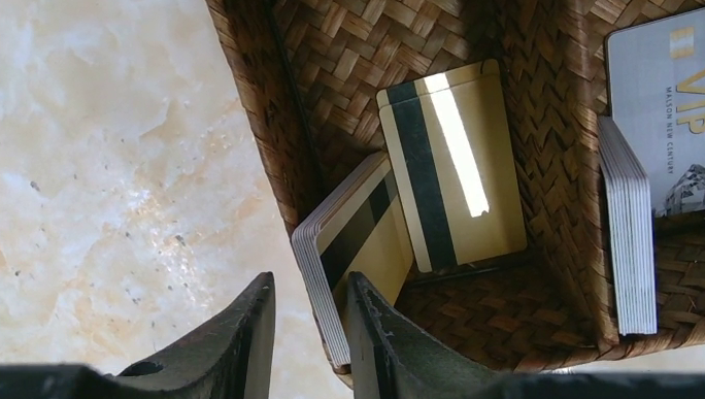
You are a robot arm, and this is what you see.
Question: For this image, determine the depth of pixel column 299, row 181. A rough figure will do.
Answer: 7 inches

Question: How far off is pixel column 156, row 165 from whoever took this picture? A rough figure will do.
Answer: 9 inches

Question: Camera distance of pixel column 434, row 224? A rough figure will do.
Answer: 9 inches

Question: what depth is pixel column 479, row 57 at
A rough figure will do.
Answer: 8 inches

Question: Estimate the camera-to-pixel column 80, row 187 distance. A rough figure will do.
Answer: 9 inches

